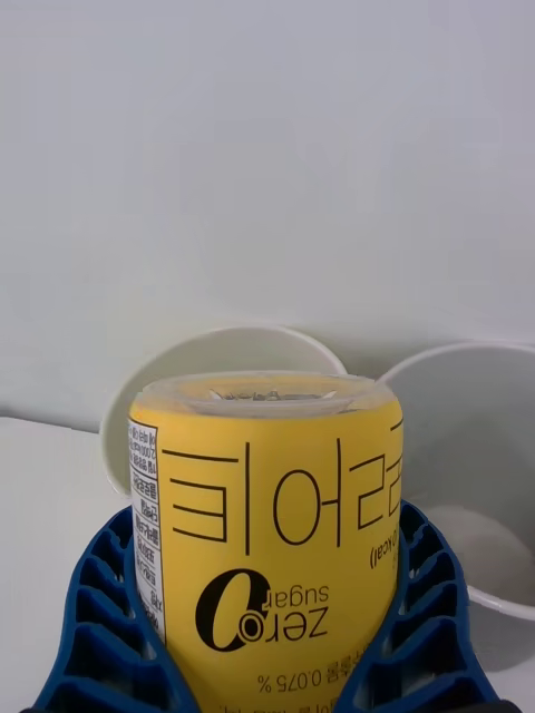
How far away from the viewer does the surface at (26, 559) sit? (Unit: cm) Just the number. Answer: 50.7
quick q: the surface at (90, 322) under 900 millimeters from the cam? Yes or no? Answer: yes
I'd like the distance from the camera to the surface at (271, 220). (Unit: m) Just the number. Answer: 0.337
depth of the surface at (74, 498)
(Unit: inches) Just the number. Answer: 22.0
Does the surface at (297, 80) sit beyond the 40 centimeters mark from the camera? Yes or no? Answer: no
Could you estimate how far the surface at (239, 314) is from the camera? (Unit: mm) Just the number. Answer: 419
